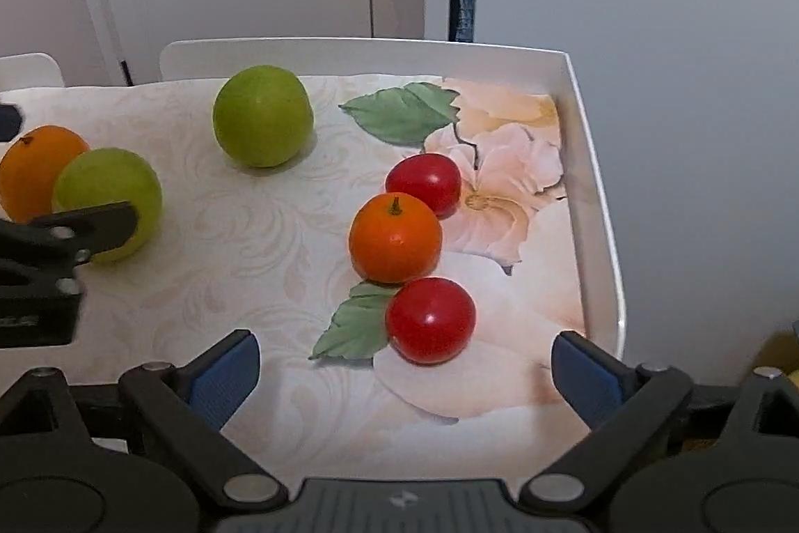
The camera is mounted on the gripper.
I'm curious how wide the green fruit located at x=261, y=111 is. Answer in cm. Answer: 5.1 cm.
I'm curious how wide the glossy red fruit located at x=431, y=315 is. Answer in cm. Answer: 3.2 cm.
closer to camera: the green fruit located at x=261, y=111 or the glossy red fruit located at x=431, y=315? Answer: The glossy red fruit.
